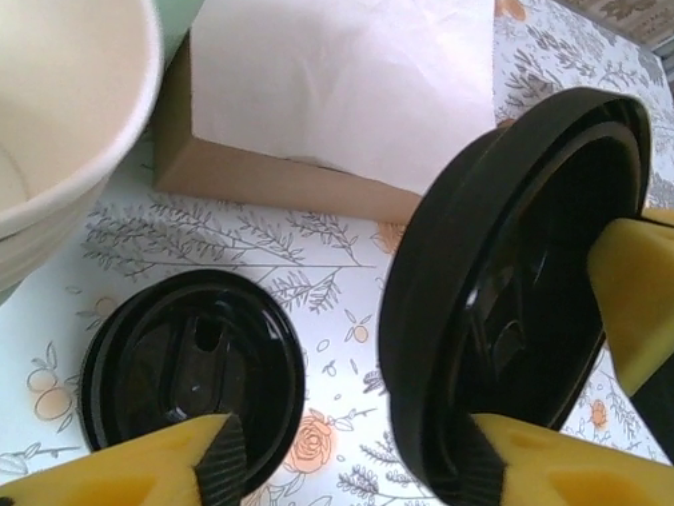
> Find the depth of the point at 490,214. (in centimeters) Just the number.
7.9
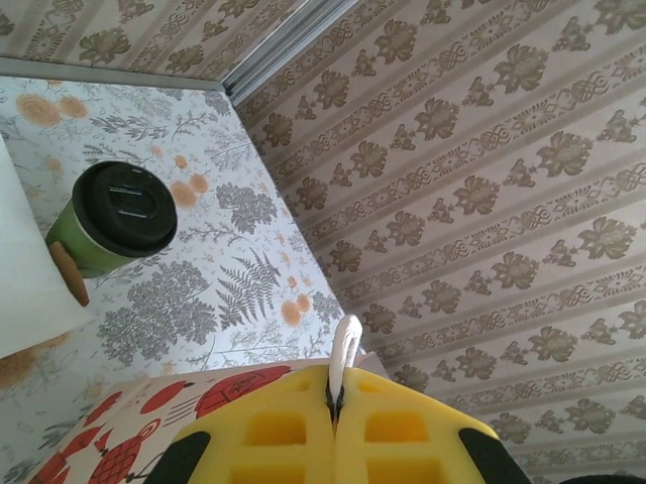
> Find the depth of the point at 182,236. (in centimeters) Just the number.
51.1
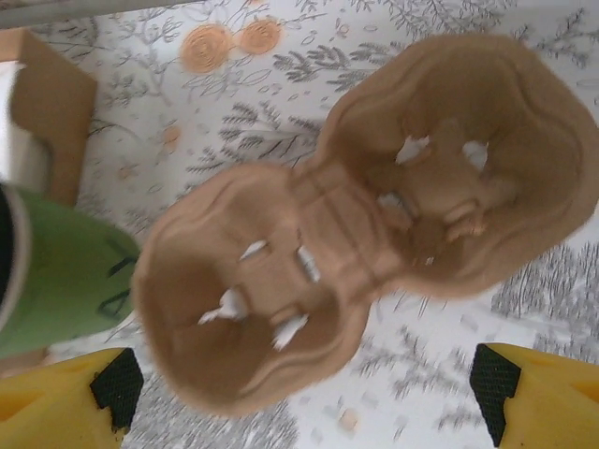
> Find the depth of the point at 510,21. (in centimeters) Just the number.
20.5
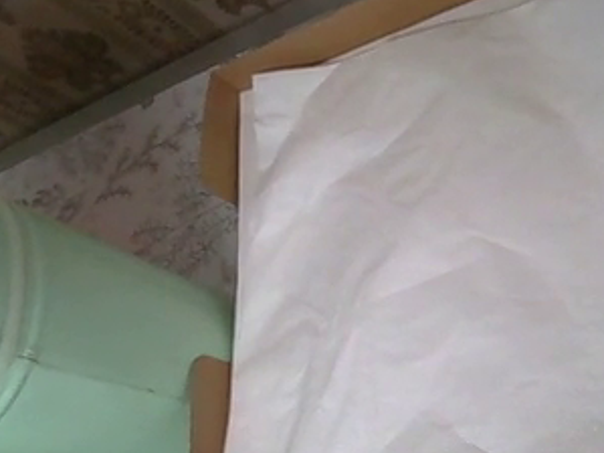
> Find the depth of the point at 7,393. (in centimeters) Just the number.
27.4
